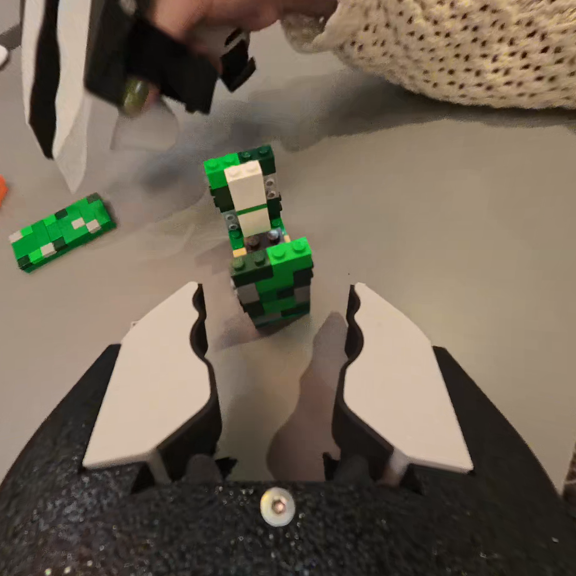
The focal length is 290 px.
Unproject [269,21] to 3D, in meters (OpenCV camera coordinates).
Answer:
(-0.011, -0.153, 0.178)

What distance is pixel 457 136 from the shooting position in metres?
0.22

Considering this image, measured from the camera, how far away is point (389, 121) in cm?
22.9

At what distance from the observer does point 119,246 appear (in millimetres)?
192

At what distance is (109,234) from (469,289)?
228 millimetres

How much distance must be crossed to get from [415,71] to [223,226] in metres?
0.16

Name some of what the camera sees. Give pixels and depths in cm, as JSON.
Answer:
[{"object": "grey table", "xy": [453, 258], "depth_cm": 17.3}, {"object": "knit sleeve", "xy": [472, 25], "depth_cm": 17.9}]

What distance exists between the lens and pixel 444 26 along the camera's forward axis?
0.18m

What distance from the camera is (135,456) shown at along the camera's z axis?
57mm

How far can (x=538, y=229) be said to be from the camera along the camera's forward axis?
17.8 centimetres

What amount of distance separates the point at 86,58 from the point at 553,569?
0.20 metres

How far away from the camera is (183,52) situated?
0.471 ft

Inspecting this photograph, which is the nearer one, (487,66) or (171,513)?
(171,513)

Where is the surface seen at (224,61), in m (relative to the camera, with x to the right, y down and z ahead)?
(-0.042, -0.146, 0.196)

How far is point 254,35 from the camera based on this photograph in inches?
11.72

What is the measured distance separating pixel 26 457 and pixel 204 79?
17.4 centimetres

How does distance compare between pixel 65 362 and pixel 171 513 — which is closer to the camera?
pixel 171 513

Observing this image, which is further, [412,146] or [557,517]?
[412,146]
